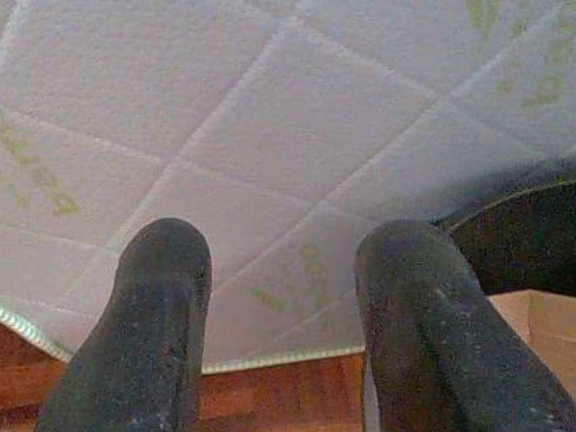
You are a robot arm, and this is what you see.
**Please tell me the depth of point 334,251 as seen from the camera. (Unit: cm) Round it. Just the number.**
43

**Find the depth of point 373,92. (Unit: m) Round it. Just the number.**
0.30

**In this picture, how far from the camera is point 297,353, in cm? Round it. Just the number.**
61

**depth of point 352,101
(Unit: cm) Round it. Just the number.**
30

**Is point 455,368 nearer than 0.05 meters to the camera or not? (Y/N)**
N.

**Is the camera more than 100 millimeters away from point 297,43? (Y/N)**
Y.

